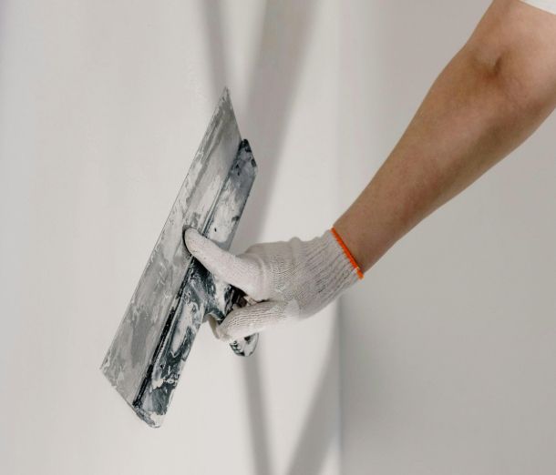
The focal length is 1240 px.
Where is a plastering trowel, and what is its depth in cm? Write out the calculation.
Position in the image: (183, 275)
Endpoints: (137, 411), (227, 89)
Size in pixels = sqrt((227 - 137)^2 + (411 - 89)^2) = 334 px
Actual size ≈ 35.5 cm
Distance from the camera = focal length * actual size / size in pixels = 1240 * 35.5 / 334 = 131.8 cm
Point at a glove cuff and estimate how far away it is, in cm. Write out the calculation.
Position in the image: (347, 252)
Endpoints: (331, 227), (362, 277)
Size in pixels = sqrt((362 - 331)^2 + (277 - 227)^2) = 59 px
Actual size ≈ 6.7 cm
Distance from the camera = focal length * actual size / size in pixels = 1240 * 6.7 / 59 = 140.8 cm
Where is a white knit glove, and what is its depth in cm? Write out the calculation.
Position in the image: (277, 279)
Endpoints: (217, 277), (361, 274)
Size in pixels = sqrt((361 - 217)^2 + (277 - 274)^2) = 144 px
Actual size ≈ 16.4 cm
Distance from the camera = focal length * actual size / size in pixels = 1240 * 16.4 / 144 = 141.2 cm
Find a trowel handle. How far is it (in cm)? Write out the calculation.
Position in the image: (245, 341)
Endpoints: (238, 288), (246, 355)
Size in pixels = sqrt((246 - 238)^2 + (355 - 288)^2) = 67 px
Actual size ≈ 8.0 cm
Distance from the camera = focal length * actual size / size in pixels = 1240 * 8.0 / 67 = 148.1 cm
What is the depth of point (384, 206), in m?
1.365
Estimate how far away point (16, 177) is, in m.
1.040
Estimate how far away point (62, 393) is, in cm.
110.2
